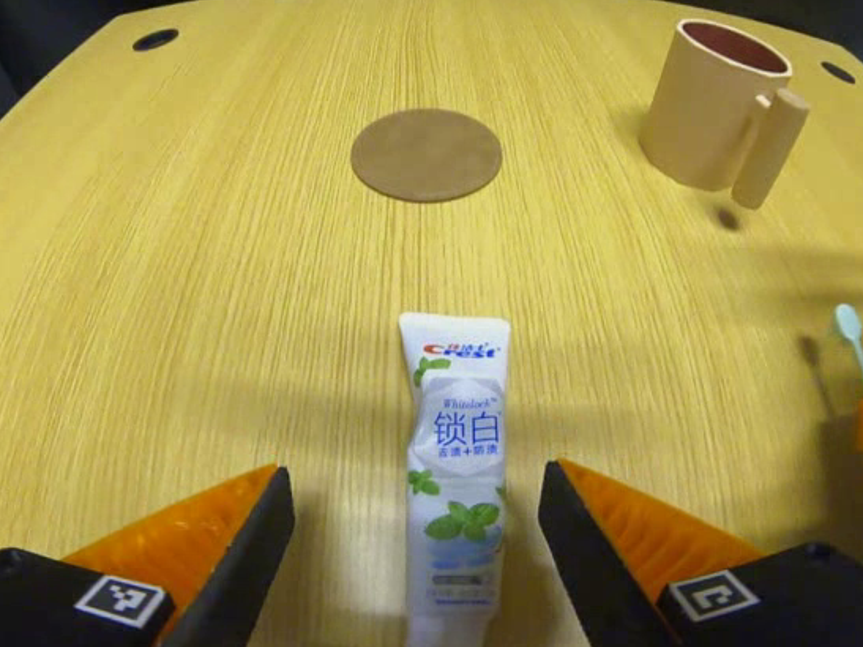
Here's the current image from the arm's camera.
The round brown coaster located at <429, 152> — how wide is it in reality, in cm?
About 7.9cm.
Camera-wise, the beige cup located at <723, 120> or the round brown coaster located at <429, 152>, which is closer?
The beige cup.
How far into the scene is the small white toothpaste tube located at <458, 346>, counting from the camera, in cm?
About 18.6cm.
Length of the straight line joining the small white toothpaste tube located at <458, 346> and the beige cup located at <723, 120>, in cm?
About 17.6cm.
